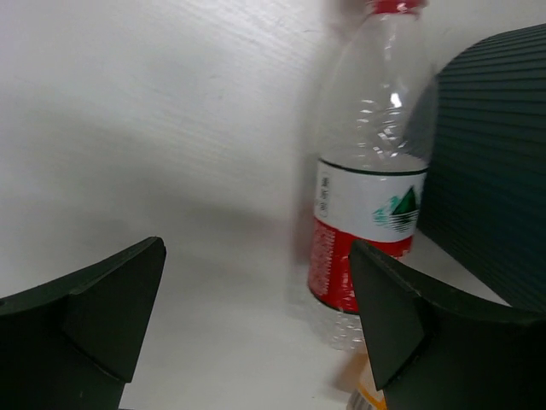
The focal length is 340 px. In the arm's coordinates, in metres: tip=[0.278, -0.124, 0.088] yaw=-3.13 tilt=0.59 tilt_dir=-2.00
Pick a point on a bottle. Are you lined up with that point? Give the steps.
Bottle: at (378, 107)
Spot straight below the gripper: (226, 194)
Error right in the image ≈ 0.078 m
Error up in the image ≈ 0.056 m
Image right, in the arm's axes = (cos(yaw), sin(yaw)) = (cos(-3.13), sin(-3.13)) = (-1.000, -0.012)
Image up, in the arm's axes = (-sin(yaw), cos(yaw)) = (0.012, -1.000)
Move = error right × image right + error up × image up = 0.078 × (-1.000, -0.012) + 0.056 × (0.012, -1.000) = (-0.077, -0.057) m
New position = tip + move = (0.278, -0.124) + (-0.077, -0.057) = (0.201, -0.181) m
Distance to move = √((-0.077)² + (-0.057)²) = 0.096 m
Lined up (within 0.02 m)? 0.096 ≥ 0.02, so no
